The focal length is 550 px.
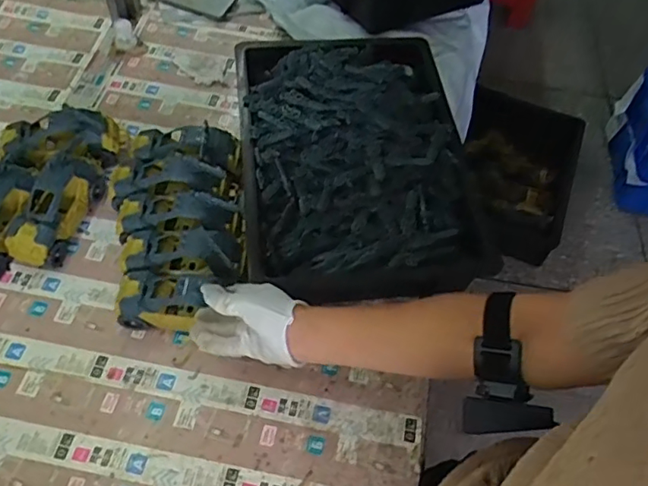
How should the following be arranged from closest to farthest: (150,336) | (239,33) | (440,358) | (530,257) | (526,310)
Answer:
(526,310), (440,358), (150,336), (239,33), (530,257)

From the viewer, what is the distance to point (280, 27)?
94.7 centimetres

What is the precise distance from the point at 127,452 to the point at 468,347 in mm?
402

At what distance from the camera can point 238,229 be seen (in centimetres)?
73.0

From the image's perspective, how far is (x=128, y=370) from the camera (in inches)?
26.34

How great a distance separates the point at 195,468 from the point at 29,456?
18.2 centimetres

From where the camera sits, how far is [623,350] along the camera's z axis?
0.342m

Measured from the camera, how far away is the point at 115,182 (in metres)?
0.748

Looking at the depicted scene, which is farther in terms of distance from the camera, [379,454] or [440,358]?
[379,454]

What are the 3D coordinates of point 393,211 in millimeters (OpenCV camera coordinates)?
(87, -39, 690)

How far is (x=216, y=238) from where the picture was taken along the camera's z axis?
2.236 feet

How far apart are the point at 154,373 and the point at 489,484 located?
0.413 m

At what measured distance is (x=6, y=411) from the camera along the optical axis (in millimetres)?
636

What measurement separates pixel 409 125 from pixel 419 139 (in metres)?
0.023

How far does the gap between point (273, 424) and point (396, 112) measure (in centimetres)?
41.9

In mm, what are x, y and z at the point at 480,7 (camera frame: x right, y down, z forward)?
(285, -430, 1010)

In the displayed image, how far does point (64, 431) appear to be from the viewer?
626 millimetres

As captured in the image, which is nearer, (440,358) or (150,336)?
(440,358)

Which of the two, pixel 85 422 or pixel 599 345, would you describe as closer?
pixel 599 345

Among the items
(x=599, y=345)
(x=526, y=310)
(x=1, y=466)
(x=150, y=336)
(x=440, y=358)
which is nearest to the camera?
(x=599, y=345)

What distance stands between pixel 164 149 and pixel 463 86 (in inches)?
19.86

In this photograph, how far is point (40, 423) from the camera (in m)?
0.631

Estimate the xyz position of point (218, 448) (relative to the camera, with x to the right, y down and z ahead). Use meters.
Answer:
(-0.120, 0.233, 0.628)
